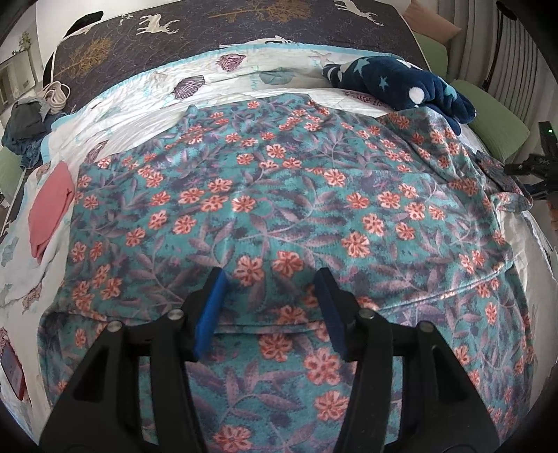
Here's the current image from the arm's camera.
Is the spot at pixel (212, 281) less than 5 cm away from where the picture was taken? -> no
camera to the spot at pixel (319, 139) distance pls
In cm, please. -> roughly 19.6 cm
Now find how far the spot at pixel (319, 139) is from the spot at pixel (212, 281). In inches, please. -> roughly 6.5 in
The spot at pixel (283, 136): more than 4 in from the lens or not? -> yes
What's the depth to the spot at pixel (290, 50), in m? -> roughly 0.546 m
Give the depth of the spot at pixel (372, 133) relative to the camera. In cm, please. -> roughly 20.8 cm
